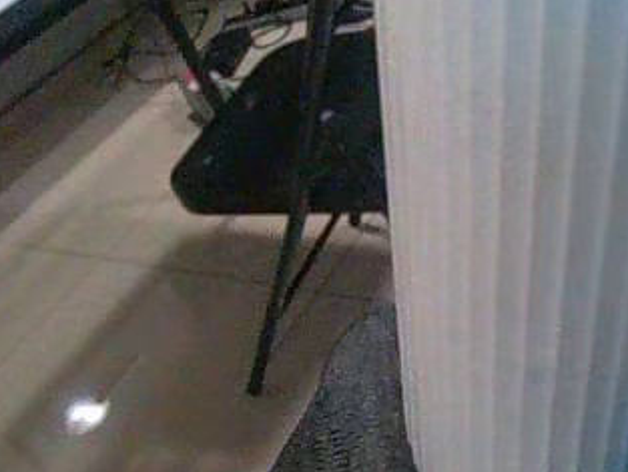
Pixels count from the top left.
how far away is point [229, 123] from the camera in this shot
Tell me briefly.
Maybe 40 in.
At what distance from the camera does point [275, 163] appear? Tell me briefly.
37 in from the camera.
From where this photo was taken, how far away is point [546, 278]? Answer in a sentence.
Point [546, 278] sits about 2 in away.
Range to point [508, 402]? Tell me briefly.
2 in.
